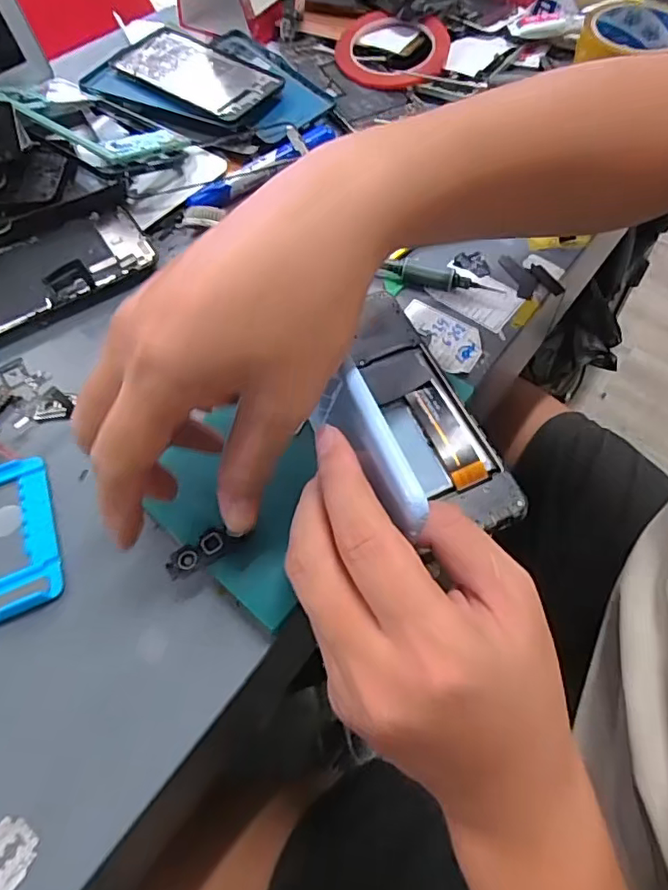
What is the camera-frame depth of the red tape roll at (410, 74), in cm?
54.6
